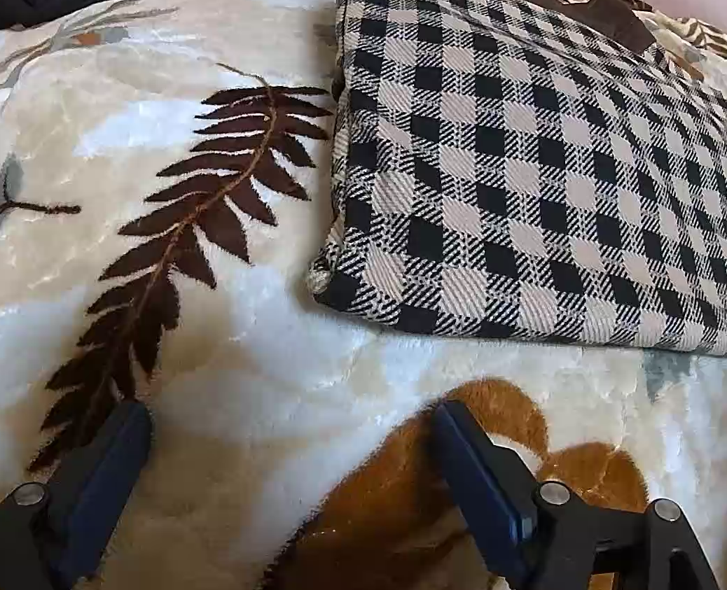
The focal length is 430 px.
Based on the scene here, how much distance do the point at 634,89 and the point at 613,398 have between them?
0.192m

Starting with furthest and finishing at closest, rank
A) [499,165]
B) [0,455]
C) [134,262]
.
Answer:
[499,165]
[134,262]
[0,455]

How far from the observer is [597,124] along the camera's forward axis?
0.162m

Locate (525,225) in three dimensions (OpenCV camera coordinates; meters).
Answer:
(0.059, -0.024, 0.146)

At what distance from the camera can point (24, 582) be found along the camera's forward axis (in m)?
0.039

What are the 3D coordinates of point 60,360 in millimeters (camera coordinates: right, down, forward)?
(-91, 21, 107)

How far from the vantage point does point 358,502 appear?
104mm

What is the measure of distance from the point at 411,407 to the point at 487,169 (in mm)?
91

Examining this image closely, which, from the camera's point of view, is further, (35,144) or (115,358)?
(35,144)

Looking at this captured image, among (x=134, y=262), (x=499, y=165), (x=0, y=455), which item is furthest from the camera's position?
(x=499, y=165)

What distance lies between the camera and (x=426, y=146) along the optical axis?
6.08 inches

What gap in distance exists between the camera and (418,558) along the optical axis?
0.097 m

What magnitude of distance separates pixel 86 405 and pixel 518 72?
209mm

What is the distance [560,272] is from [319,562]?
11.5cm

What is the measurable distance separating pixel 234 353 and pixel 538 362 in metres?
0.096

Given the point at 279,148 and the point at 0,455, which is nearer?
the point at 0,455

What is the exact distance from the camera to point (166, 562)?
86mm

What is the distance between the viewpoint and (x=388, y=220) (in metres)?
0.130

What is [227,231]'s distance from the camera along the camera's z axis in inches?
5.61

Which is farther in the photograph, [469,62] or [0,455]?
[469,62]

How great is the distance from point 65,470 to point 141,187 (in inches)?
4.36

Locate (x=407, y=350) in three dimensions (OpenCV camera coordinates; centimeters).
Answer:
(1.4, 1.7, 13.0)

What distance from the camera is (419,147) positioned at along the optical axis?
0.153 metres
